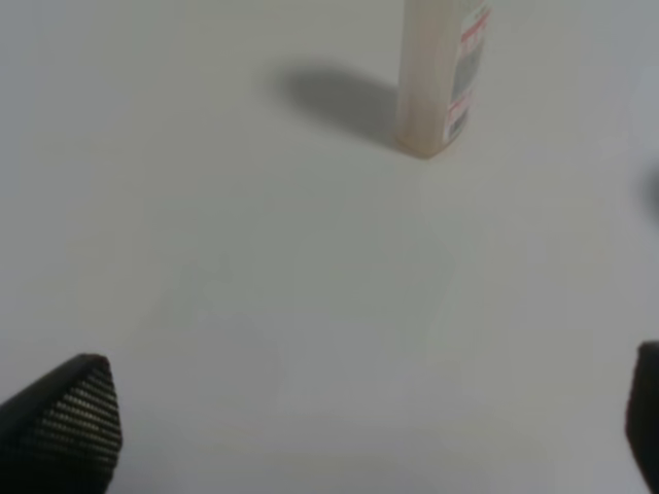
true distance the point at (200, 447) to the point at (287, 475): 1.8 in.
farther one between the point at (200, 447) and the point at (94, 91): The point at (94, 91).
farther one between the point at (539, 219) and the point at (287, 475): The point at (539, 219).
